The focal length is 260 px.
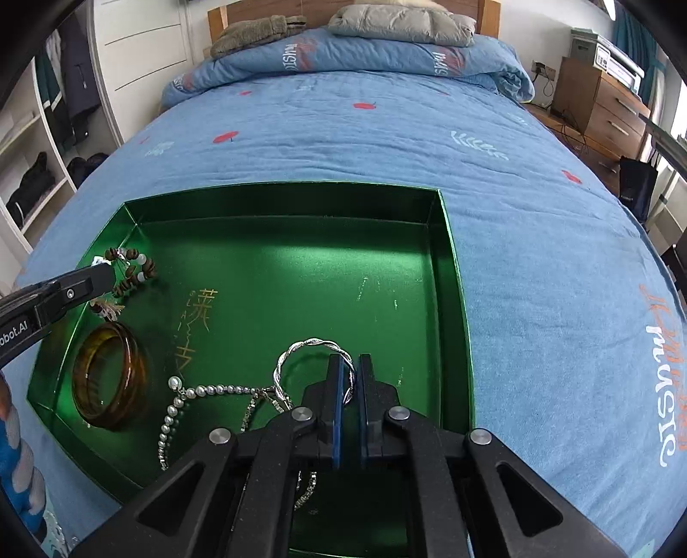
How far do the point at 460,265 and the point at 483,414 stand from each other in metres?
0.10

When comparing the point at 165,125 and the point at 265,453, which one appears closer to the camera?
the point at 265,453

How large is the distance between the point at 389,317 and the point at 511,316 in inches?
3.25

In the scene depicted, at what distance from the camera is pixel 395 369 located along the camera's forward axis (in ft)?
0.43

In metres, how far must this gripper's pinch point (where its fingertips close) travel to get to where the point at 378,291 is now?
0.05

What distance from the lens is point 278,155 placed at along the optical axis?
27.9 cm

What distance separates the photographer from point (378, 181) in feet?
0.79

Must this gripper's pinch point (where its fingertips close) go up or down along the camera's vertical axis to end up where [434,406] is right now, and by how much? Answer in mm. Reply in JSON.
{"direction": "down", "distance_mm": 20}

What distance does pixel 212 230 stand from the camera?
0.633 feet

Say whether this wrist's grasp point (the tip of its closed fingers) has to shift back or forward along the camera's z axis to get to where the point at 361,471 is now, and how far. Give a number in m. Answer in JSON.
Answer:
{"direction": "back", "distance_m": 0.027}

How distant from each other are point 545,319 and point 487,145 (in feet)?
1.02

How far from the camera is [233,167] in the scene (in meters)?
0.27

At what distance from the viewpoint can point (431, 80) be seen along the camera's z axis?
638mm

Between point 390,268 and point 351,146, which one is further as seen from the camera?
point 351,146

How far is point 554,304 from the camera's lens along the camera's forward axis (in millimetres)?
153

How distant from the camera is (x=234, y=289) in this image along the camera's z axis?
0.526ft

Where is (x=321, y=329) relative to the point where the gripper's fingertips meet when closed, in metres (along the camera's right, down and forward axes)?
(-0.017, -0.016, 0.015)

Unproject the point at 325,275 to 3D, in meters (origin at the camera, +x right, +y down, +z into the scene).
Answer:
(-0.015, -0.011, 0.165)

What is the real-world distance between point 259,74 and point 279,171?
91.0 centimetres

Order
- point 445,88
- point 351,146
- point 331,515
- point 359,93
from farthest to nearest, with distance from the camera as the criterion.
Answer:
point 445,88 > point 359,93 > point 351,146 > point 331,515

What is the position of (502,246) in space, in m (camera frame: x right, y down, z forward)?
(0.124, -0.038, 0.187)

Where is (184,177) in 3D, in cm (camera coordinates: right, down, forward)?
(-21.1, -14.8, 26.6)

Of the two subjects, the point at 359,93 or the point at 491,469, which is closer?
the point at 491,469

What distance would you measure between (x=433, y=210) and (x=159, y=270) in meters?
0.22

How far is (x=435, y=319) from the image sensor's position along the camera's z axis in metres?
0.15

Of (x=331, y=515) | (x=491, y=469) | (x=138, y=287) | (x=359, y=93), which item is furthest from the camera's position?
(x=359, y=93)

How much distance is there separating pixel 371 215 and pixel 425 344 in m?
0.10
